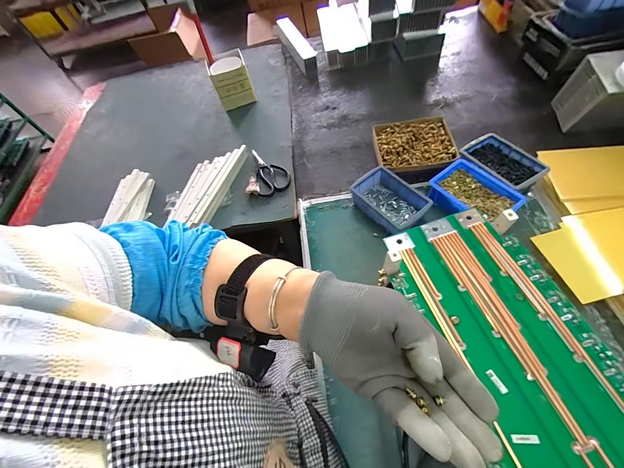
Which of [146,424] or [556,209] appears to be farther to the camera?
[556,209]

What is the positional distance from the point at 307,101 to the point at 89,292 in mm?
797

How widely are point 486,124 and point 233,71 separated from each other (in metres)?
0.69

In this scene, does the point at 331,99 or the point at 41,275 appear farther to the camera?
the point at 331,99

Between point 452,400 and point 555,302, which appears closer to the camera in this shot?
point 452,400

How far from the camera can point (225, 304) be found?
259 millimetres

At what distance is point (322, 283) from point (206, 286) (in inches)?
4.90

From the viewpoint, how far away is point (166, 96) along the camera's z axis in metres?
0.92

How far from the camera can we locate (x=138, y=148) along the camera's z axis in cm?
85.5

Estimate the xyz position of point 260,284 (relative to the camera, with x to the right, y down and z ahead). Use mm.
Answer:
(-47, 46, 251)

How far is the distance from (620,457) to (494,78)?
0.90 meters

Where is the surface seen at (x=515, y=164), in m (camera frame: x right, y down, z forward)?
(0.427, -0.147, 0.578)

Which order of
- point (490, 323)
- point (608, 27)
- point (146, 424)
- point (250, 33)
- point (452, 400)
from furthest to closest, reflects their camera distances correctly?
point (250, 33)
point (608, 27)
point (490, 323)
point (452, 400)
point (146, 424)

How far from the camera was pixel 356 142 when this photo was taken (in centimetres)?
72.5

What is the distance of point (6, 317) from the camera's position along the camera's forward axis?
14.6cm

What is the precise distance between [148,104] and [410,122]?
0.85m

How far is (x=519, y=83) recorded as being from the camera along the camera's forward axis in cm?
76.5

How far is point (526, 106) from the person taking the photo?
2.296ft

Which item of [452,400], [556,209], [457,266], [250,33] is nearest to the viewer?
[452,400]

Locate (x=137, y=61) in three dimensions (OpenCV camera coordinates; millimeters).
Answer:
(-1306, -1289, 2056)

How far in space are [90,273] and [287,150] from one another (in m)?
0.60

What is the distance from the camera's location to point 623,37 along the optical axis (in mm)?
604

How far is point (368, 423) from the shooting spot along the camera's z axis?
1.346ft
